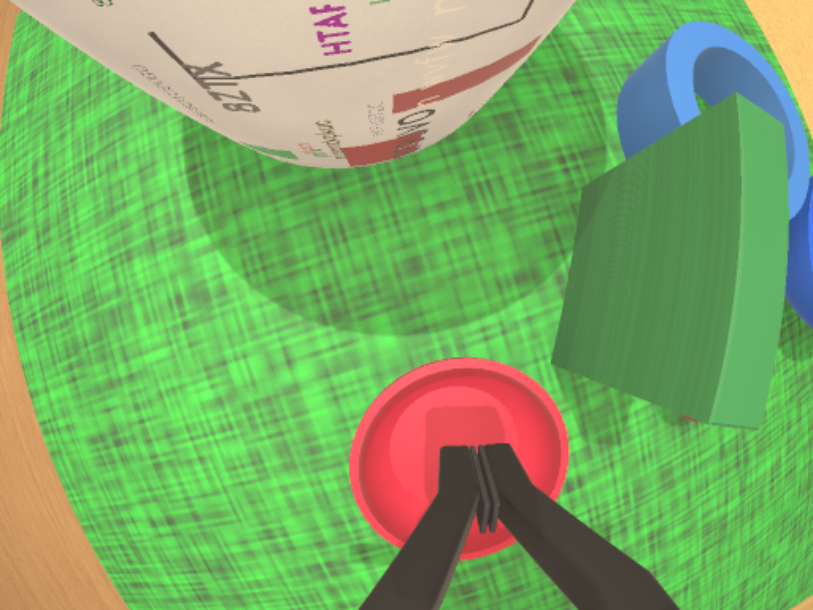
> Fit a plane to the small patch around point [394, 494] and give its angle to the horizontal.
45°
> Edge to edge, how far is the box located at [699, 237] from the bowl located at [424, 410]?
0.013m
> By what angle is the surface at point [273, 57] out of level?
86°
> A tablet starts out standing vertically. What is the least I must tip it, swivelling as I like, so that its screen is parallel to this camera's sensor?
89°
